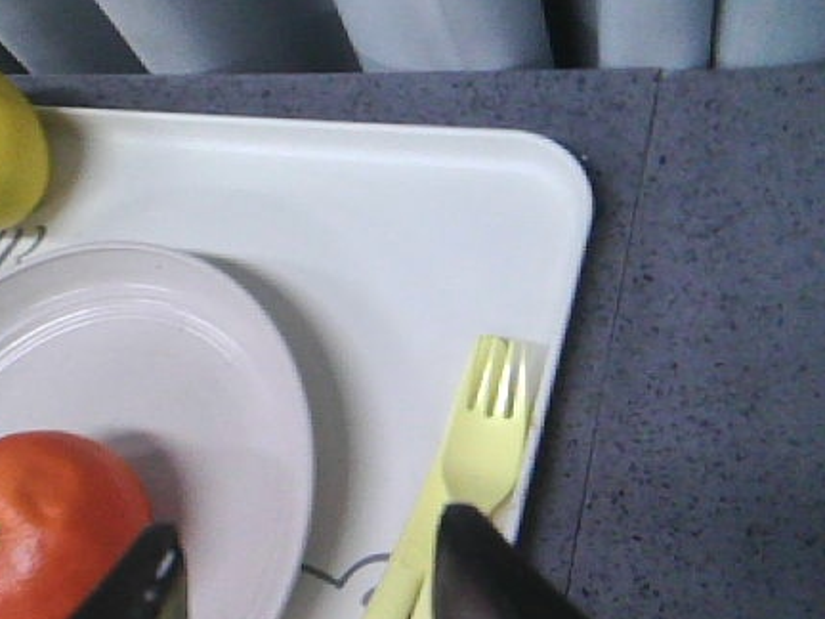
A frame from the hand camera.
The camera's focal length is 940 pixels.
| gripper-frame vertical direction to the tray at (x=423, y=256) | down |
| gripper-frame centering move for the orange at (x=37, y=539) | 8 cm left / 8 cm down |
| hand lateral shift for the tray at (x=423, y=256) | 4 cm right |
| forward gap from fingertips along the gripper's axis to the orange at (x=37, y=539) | 13 cm |
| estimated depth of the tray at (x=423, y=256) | 33 cm |
